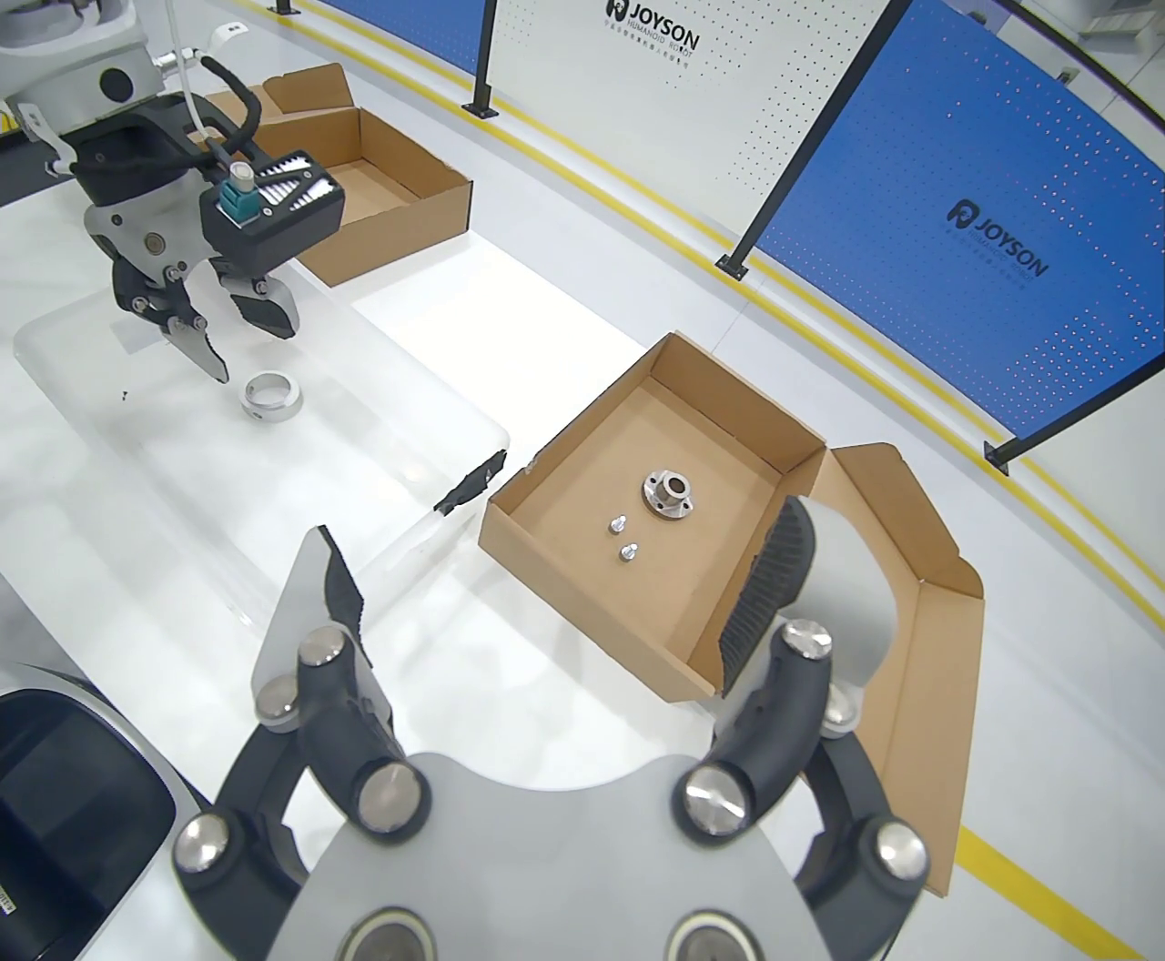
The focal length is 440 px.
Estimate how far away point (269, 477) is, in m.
0.355
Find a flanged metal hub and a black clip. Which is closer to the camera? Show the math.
Flanged metal hub: pixel (670, 492), depth ~ 43.3 cm
Black clip: pixel (468, 481), depth ~ 29.5 cm
Compare the depths: 29.5 < 43.3
Closer: black clip
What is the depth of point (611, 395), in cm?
43.5
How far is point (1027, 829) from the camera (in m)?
1.035
